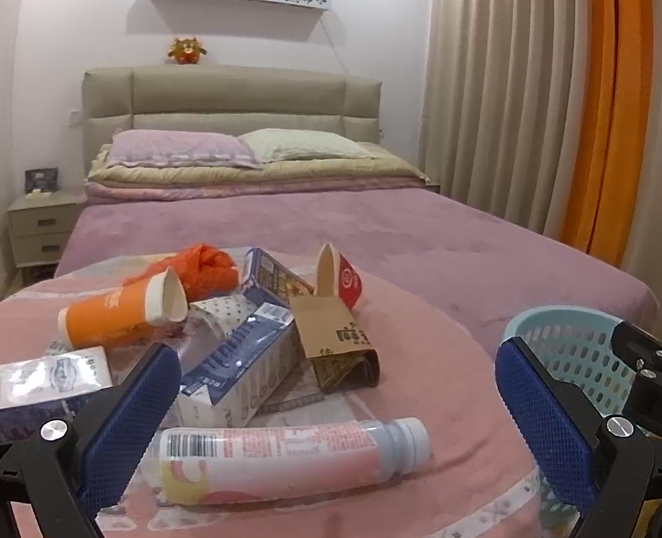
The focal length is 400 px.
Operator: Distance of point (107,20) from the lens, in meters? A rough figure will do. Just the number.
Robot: 1.68
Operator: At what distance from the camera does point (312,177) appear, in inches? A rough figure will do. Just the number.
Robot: 72
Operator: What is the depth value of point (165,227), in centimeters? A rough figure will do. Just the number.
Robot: 122
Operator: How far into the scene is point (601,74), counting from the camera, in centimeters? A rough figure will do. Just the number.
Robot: 143
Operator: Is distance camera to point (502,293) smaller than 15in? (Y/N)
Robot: N
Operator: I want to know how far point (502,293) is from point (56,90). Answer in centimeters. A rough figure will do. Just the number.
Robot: 241
